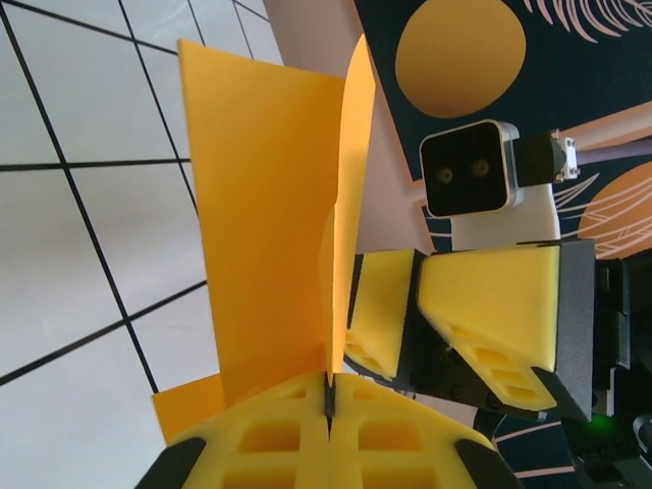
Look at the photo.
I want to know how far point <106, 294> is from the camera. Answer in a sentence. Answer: Measured from the camera, point <106, 294> is 24.1 cm away.
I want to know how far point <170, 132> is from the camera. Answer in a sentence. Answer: Measured from the camera, point <170, 132> is 32.9 cm away.
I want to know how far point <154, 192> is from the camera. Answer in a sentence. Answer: Measured from the camera, point <154, 192> is 29.7 cm away.
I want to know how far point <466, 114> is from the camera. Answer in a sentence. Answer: Measured from the camera, point <466, 114> is 59.7 cm away.
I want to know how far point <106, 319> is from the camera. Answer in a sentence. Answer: Measured from the camera, point <106, 319> is 23.7 cm away.
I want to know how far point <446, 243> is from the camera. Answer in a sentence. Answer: Measured from the camera, point <446, 243> is 64.1 cm away.
